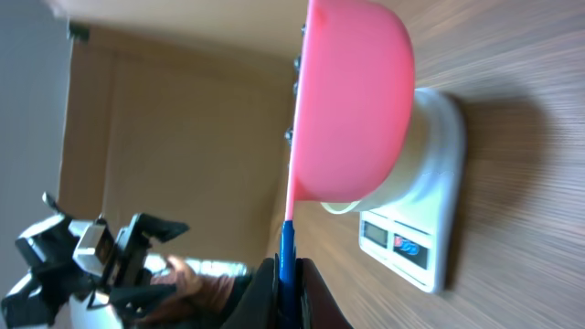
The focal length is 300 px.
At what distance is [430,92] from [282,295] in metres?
0.32

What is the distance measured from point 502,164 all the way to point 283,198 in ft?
2.53

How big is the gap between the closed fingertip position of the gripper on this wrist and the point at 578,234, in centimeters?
22.3

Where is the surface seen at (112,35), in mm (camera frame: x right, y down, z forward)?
(-593, -433, 987)

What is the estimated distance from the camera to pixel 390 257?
0.36 meters

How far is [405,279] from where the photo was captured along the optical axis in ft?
1.18

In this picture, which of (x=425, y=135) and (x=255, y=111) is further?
(x=255, y=111)

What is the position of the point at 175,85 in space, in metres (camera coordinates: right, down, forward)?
(-0.398, -0.273, 1.027)

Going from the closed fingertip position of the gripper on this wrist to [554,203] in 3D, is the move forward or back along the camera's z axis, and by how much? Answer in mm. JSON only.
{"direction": "forward", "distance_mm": 121}

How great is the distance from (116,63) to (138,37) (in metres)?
0.12

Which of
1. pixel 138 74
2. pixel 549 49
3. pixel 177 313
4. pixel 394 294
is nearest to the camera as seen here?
pixel 549 49

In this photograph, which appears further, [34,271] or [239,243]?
[239,243]

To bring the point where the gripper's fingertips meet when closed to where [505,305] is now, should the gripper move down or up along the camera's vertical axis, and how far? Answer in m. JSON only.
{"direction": "down", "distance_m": 0.081}

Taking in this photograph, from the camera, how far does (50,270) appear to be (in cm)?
42.5

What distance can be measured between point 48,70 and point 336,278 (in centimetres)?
122.3

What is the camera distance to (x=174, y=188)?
3.419 ft

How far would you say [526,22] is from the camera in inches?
10.09

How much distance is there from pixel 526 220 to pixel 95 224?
47.5cm

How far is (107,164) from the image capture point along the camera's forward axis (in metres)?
1.00

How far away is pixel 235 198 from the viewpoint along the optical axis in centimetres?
108.6

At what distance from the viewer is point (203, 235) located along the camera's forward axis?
1070 millimetres

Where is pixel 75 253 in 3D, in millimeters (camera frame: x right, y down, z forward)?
(-266, 112, 365)

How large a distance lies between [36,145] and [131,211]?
17.71 inches

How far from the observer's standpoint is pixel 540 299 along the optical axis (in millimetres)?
215

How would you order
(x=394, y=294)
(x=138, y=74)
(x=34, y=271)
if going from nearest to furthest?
(x=394, y=294)
(x=34, y=271)
(x=138, y=74)

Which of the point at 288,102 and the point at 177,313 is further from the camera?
the point at 177,313

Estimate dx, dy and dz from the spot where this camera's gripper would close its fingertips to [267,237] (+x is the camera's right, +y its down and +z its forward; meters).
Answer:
(-0.083, 0.242, 1.028)
